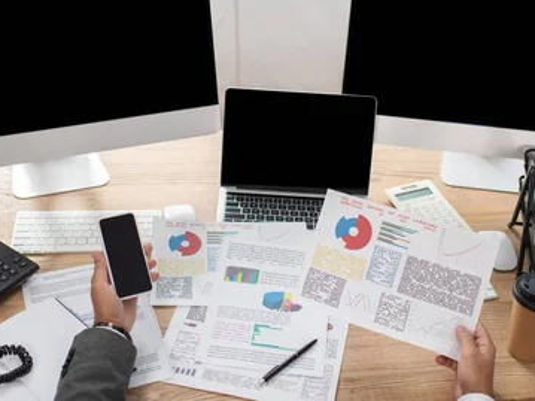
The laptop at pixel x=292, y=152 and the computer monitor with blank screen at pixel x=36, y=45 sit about 0.50 m from each other.
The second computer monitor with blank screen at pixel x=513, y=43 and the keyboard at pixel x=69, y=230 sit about 0.87 m from each other.
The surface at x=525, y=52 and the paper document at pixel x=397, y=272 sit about 0.47 m from each other.
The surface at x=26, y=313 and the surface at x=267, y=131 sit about 0.54 m from each other.
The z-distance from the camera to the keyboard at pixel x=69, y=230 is 2.36 m.
